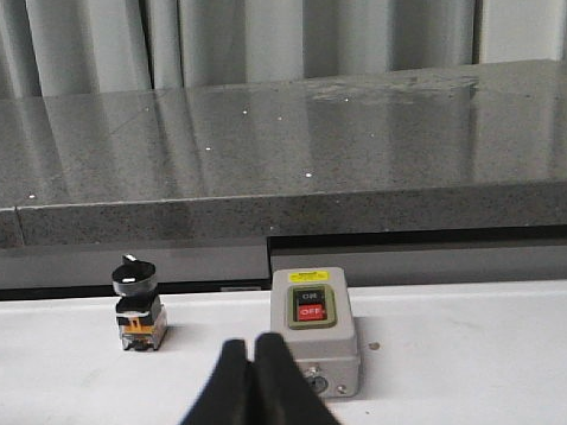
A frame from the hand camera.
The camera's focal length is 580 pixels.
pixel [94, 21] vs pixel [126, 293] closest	pixel [126, 293]
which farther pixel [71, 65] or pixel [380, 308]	pixel [71, 65]
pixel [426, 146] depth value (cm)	60.9
